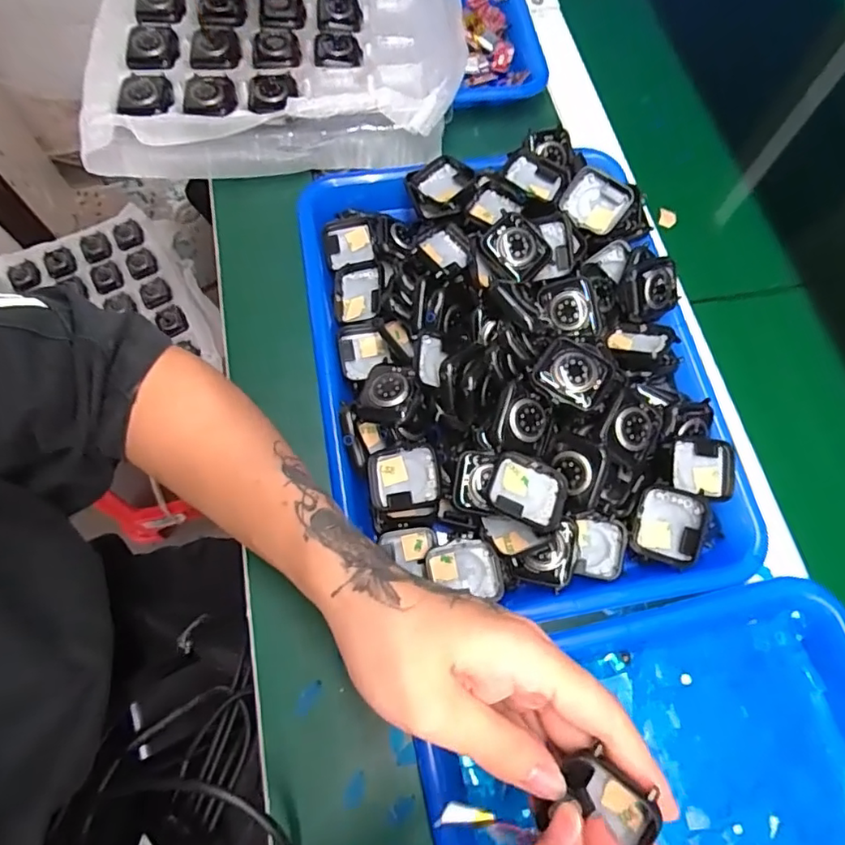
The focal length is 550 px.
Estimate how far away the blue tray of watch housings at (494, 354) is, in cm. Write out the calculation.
Opposite edges: (487, 159), (566, 619)
True size ≈ 29.7 cm
Apparent size = sqrt((566 - 487)^2 + (619 - 159)^2) = 467 px
Distance = focal length * true size / apparent size = 550 * 29.7 / 467 = 35.0 cm
